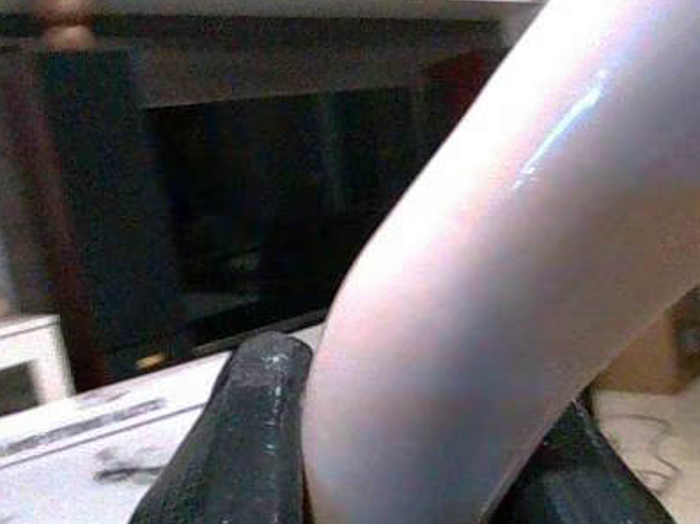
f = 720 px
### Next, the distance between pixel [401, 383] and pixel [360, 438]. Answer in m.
0.007 m

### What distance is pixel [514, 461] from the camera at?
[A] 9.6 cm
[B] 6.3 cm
B

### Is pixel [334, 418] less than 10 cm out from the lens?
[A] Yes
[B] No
A

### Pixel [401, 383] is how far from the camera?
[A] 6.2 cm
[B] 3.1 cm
A

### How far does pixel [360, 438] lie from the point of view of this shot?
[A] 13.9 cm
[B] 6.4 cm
B

